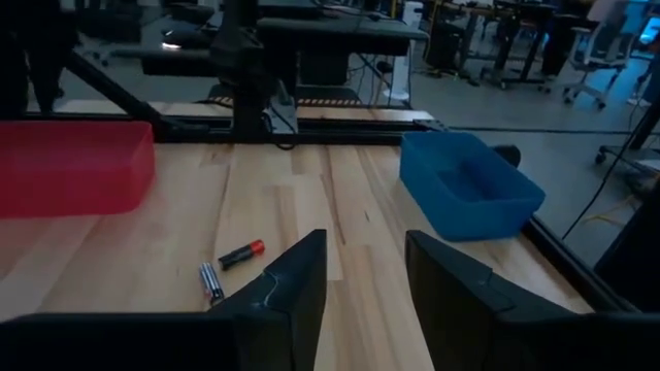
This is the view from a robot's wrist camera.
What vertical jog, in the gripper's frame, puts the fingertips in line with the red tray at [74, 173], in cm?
down by 5.5 cm
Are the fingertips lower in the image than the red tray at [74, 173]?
yes
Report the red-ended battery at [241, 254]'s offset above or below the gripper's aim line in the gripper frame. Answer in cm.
down by 13.0 cm
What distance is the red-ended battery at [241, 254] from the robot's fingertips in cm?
26.2 cm
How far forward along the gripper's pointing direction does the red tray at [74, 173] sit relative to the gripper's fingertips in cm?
23.8 cm
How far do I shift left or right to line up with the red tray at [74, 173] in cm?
left by 28.6 cm
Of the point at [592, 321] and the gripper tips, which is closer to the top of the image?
the gripper tips
